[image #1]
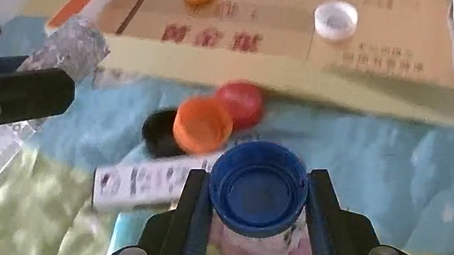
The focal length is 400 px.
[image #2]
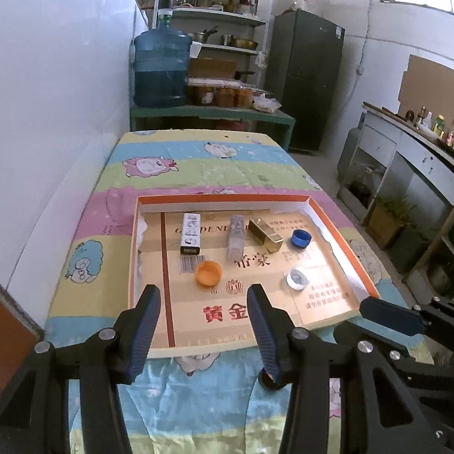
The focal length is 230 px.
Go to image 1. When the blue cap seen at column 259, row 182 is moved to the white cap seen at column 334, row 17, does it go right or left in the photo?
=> Right.
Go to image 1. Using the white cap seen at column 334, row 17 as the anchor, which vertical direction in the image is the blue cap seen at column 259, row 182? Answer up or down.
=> Down.
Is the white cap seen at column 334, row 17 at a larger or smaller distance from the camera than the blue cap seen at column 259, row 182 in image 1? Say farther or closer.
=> Farther.
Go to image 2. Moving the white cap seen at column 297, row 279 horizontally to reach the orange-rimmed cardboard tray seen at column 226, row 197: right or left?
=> Left.
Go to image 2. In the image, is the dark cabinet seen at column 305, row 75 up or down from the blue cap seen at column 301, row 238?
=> Up.
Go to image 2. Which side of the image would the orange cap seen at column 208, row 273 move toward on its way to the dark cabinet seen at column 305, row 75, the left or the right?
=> Right.
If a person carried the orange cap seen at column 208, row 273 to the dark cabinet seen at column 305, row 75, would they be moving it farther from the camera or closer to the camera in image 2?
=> Farther.
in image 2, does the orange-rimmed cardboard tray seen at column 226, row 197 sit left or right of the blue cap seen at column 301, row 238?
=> Left.
